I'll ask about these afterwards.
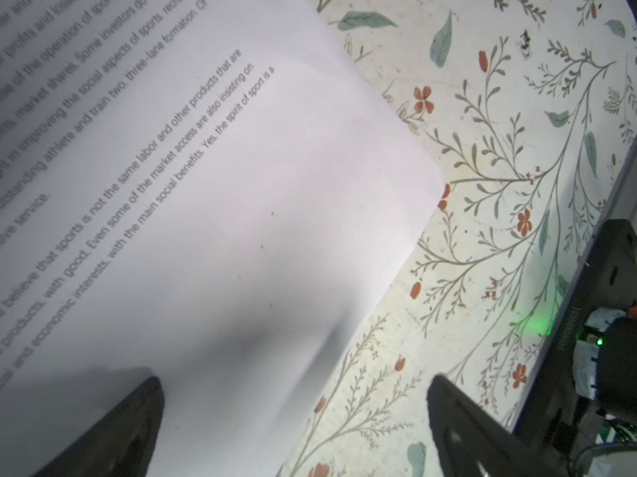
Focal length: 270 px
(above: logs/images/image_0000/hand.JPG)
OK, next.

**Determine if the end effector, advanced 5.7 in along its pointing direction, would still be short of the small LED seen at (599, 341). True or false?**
false

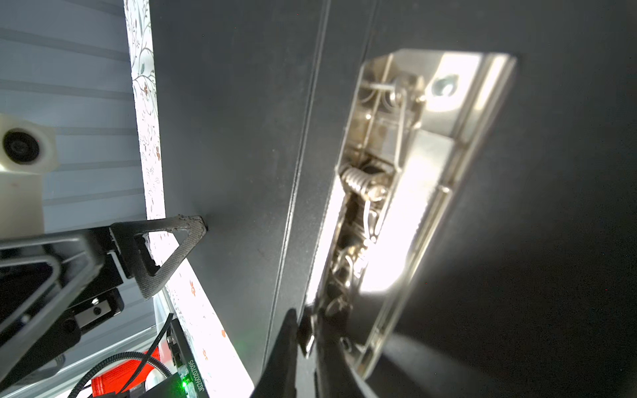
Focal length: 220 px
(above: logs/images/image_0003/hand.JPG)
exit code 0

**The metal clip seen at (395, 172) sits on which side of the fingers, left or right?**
right

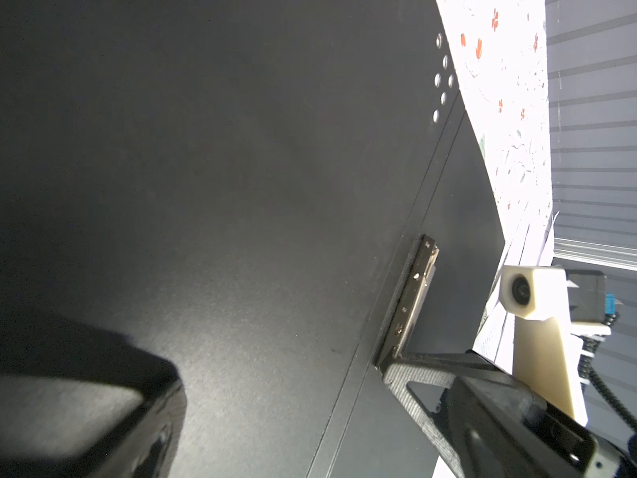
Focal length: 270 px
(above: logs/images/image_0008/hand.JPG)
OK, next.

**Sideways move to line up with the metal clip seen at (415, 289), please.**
2.9 in right

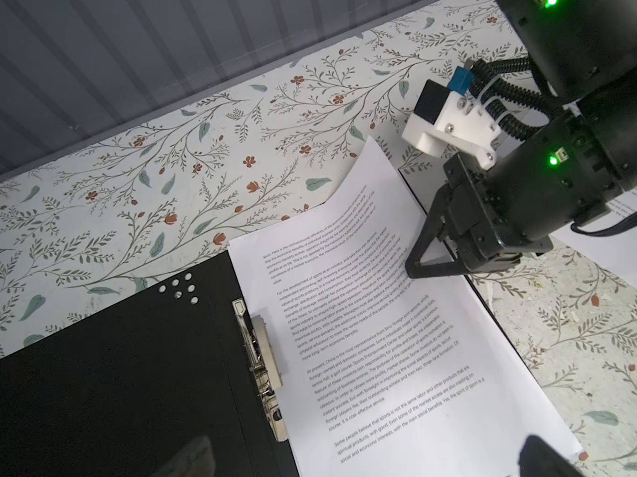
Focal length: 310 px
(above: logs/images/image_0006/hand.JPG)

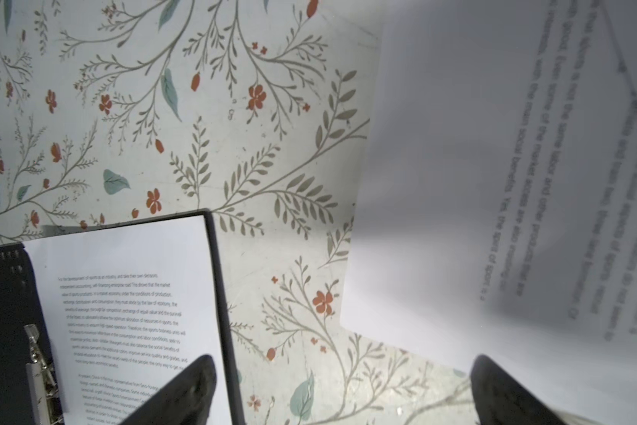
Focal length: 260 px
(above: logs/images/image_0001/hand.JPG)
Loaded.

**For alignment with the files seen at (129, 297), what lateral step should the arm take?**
6.5 in left

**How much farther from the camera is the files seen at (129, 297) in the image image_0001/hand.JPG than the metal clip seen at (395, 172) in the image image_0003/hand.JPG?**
5.5 in

